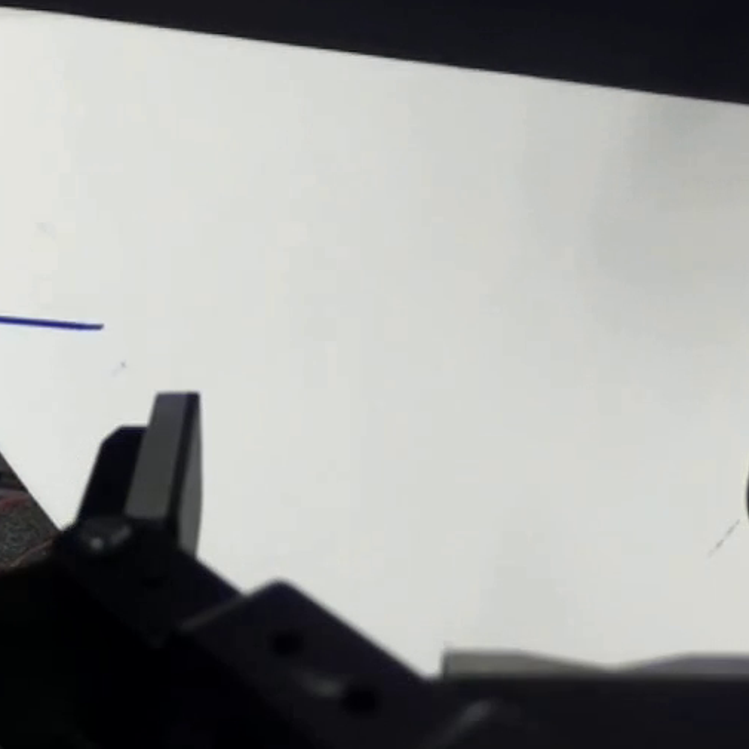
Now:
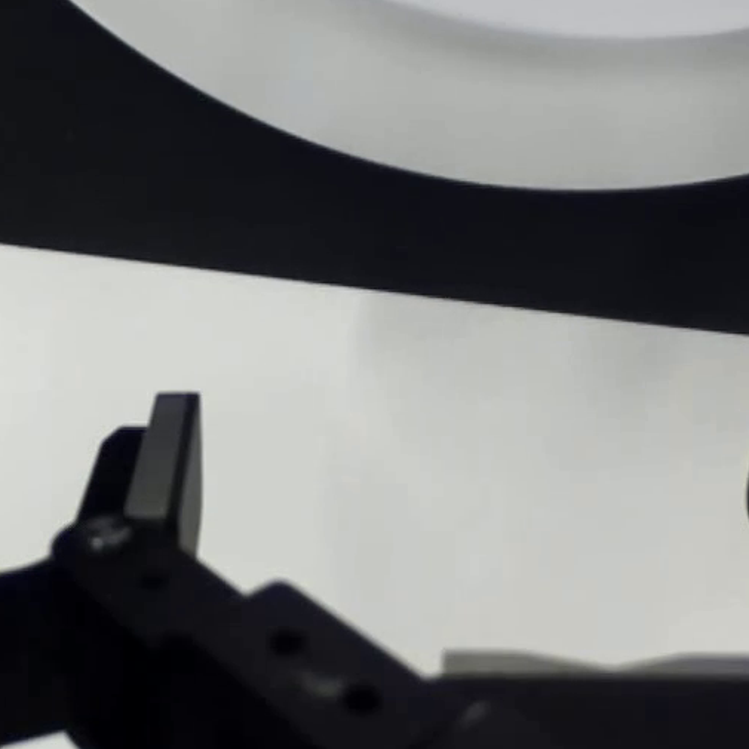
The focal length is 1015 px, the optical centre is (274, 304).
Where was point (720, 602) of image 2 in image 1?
[745, 325]
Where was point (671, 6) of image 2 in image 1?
out of view
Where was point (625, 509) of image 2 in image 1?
[674, 245]
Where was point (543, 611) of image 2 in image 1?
[616, 335]
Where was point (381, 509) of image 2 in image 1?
[501, 247]
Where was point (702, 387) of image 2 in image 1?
[725, 144]
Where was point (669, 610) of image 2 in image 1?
[708, 332]
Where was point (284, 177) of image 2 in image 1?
out of view
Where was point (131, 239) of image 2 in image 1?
[342, 36]
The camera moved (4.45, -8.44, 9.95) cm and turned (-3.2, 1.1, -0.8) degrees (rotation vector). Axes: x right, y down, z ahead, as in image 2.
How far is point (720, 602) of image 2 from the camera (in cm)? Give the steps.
Same point in image 1: (745, 325)
Lens distortion: small
Corrected for the turn = (745, 325) rotated by (3.2, -1.1, 0.8) degrees = (722, 275)
Shift in y = 275 - 602 = -327 px
Pixels from centre = 275 - 304 = -29 px
Depth = (focal length * move down - pixels from centre * move ahead) / shift = (1015 * (-8.44) - (-29) * 9.95) / (-327) = (-8566.6 - (-288.55)) / (-327) = -8278.05 / (-327) = 25.3 cm
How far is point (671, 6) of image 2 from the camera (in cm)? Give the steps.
Same point in image 1: out of view, so can't triangulate
Depth by eye ≈ 15.5 cm
